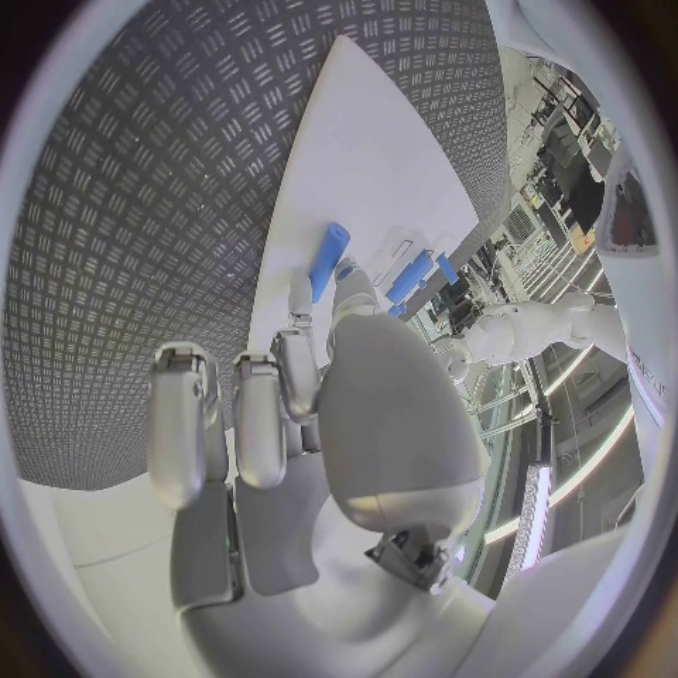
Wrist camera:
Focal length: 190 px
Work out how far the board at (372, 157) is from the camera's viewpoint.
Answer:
The camera is 8.5 cm from the board at (372, 157).
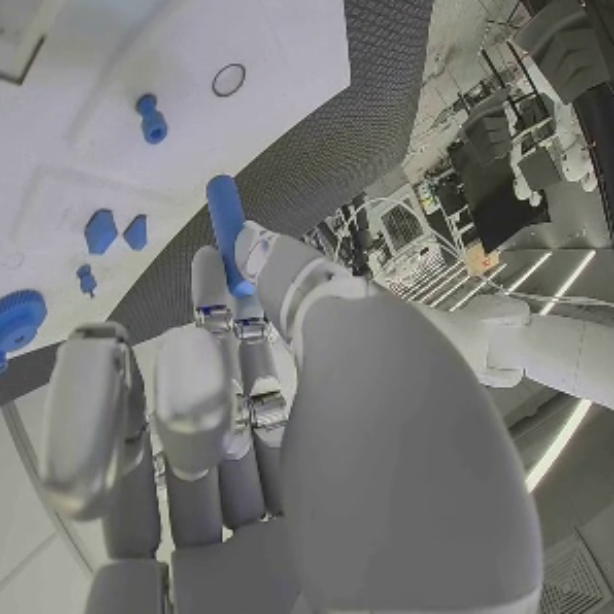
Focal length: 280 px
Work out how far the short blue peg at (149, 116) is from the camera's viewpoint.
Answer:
The camera is 12.2 cm from the short blue peg at (149, 116).
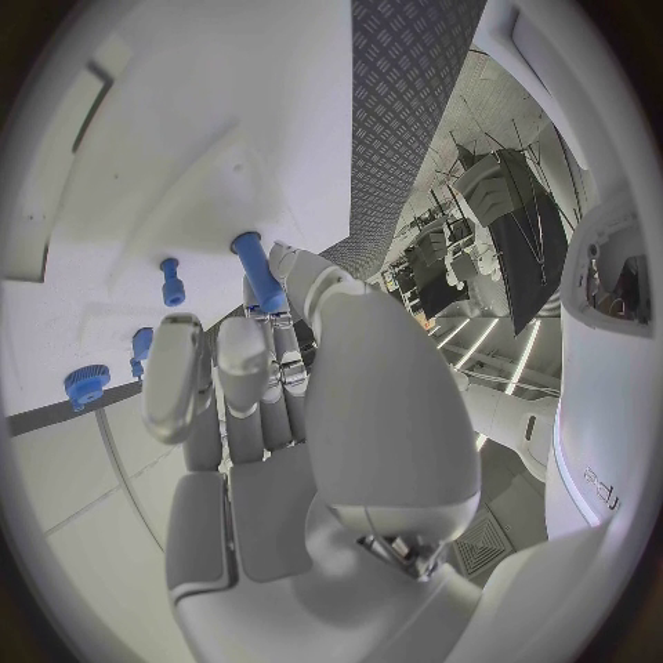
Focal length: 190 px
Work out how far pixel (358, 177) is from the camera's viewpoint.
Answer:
The camera is 12.4 cm from pixel (358, 177).
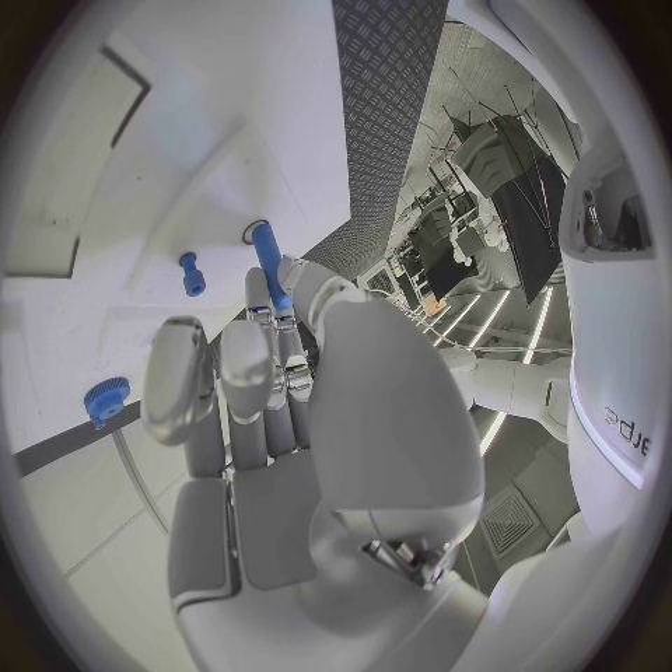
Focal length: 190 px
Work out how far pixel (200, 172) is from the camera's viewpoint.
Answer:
The camera is 6.3 cm from pixel (200, 172).
